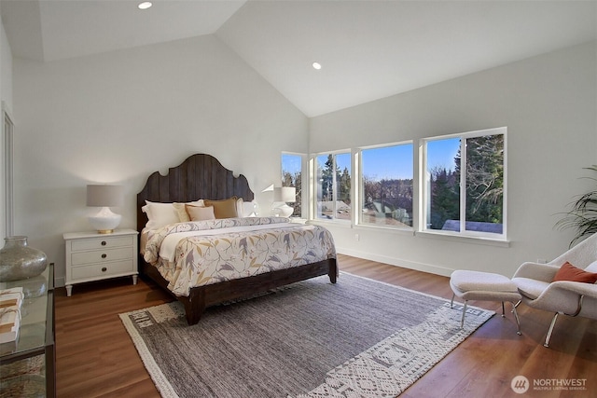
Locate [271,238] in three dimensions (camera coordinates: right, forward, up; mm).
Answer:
(-283, 3250, -417)

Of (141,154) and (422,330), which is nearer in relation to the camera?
(422,330)

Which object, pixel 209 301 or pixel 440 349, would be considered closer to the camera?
pixel 440 349

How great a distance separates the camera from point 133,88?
4.20m

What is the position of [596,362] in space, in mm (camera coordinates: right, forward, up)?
(2063, 2113, -1130)

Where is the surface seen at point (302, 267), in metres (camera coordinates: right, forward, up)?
(0.05, 3.53, -0.79)

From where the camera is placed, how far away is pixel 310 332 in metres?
2.56

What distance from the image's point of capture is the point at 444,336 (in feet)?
8.18

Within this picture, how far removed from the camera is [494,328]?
2637 millimetres

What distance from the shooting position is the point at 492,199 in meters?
3.83

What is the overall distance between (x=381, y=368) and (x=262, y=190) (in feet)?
13.1

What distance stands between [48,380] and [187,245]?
1.62 meters

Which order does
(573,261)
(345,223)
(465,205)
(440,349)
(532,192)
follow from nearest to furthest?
(440,349)
(573,261)
(532,192)
(465,205)
(345,223)

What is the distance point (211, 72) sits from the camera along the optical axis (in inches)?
193

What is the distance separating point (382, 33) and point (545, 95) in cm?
192

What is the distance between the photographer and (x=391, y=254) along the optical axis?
4836 mm

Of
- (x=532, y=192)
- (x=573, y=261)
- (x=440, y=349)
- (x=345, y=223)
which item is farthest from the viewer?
(x=345, y=223)

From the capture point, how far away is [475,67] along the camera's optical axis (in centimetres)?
378

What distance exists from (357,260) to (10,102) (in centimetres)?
493

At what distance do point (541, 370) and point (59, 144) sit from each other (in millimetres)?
5132

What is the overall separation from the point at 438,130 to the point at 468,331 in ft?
8.91

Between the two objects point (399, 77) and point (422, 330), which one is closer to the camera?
point (422, 330)

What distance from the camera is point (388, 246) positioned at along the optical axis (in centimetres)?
488
